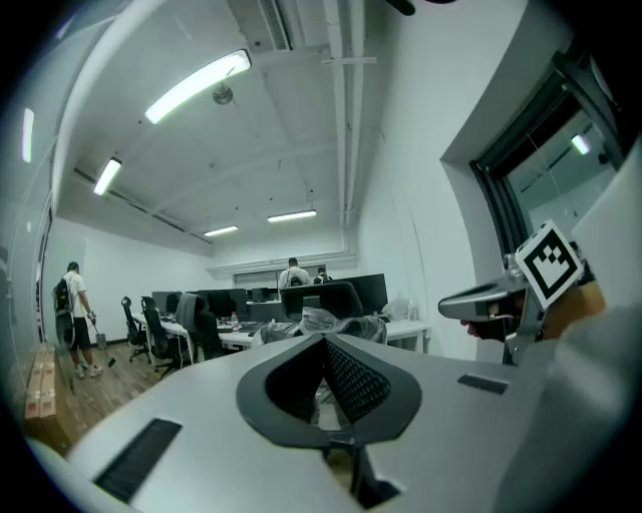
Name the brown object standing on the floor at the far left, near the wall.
A cardboard box.
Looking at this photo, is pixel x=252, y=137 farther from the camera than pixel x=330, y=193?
no
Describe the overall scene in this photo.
This is a fisheye view of a bright office with white walls, long ceiling lights and rows of desks with monitors and black chairs. A white table fills the foreground, with a dark gripper at the bottom and another device carrying a black-and-white square marker on the right. A person with a backpack stands on the left, and other people are visible near the back.
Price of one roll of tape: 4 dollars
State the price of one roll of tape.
One roll of tape costs 4 dollars.
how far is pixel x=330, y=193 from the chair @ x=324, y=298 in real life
Roughly 3.73 m.
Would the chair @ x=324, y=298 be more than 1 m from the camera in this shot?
no
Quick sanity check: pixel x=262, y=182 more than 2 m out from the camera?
yes
